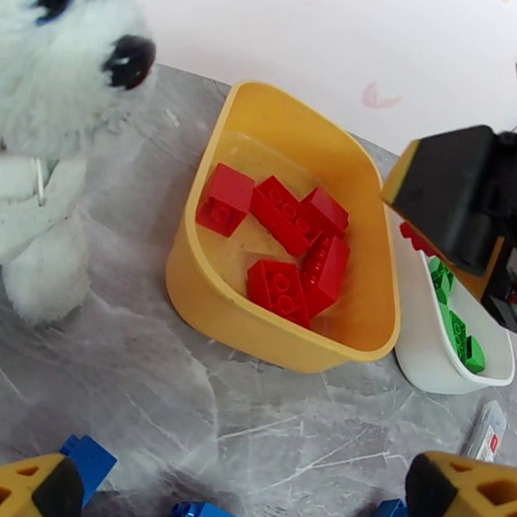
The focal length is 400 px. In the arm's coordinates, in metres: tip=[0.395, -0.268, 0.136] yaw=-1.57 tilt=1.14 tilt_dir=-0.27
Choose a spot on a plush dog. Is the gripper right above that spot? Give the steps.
Plush dog: pixel (4, 81)
Spot straight below the gripper: (124, 491)
Error right in the picture: about -0.086 m
Error up in the picture: about 0.068 m
Picture right, in the arm's axes = (cos(yaw), sin(yaw)) = (cos(-1.57), sin(-1.57)) = (0.001, -1.000)
Picture up, in the arm's axes = (-sin(yaw), cos(yaw)) = (1.000, 0.001)
Move = error right * picture right + error up * picture up = -0.086 * (0.001, -1.000) + 0.068 * (1.000, 0.001) = (0.068, 0.086) m
Goal = tip + move = (0.395, -0.268) + (0.068, 0.086) = (0.463, -0.182) m
Length of the move = sqrt(0.068^2 + 0.086^2) = 0.110 m
Lined up (within 0.02 m)? 0.110 >= 0.02, so no
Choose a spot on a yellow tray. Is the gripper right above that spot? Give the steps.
Yellow tray: pixel (266, 134)
Spot straight below the gripper: (124, 491)
Error right in the picture: about 0.080 m
Error up in the picture: about 0.317 m
Picture right, in the arm's axes = (cos(yaw), sin(yaw)) = (cos(-1.57), sin(-1.57)) = (0.001, -1.000)
Picture up, in the arm's axes = (-sin(yaw), cos(yaw)) = (1.000, 0.001)
Move = error right * picture right + error up * picture up = 0.080 * (0.001, -1.000) + 0.317 * (1.000, 0.001) = (0.317, -0.080) m
Goal = tip + move = (0.395, -0.268) + (0.317, -0.080) = (0.712, -0.348) m
Length of the move = sqrt(0.317^2 + (-0.080)^2) = 0.327 m
Lined up (within 0.02 m)? 0.327 >= 0.02, so no
